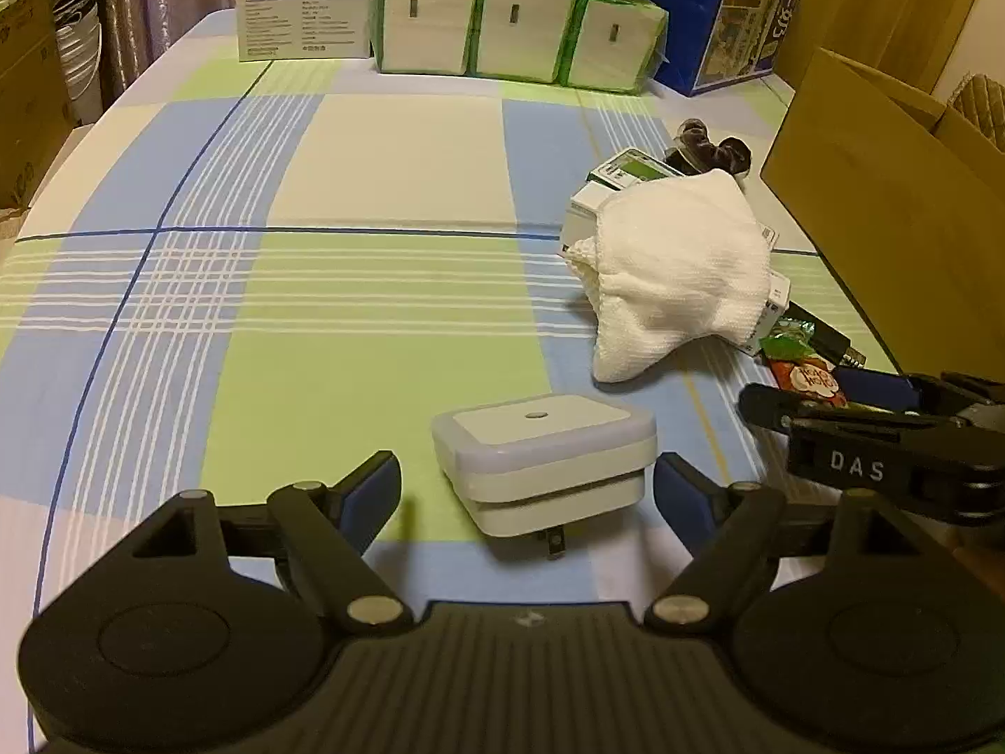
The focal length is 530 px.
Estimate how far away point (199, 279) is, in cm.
23.3
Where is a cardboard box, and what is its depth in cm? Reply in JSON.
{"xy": [957, 260], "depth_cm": 22.9}
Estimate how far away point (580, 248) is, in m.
0.233
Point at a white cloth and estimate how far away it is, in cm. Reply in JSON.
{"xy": [673, 266], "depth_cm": 21.5}
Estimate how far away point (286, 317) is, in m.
0.230
